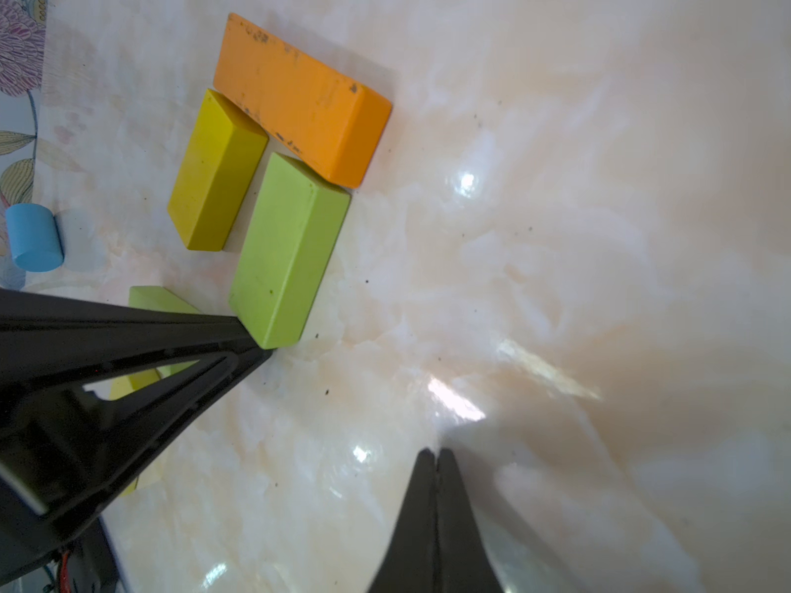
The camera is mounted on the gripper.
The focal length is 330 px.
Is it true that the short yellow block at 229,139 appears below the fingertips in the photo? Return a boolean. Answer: False.
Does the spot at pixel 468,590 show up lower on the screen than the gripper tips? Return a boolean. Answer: True.
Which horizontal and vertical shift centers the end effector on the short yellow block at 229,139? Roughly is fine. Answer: Left: 3 in / up: 3 in.
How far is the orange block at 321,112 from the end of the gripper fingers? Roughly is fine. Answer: 4 in.
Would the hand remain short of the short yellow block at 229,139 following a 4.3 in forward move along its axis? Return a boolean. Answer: False
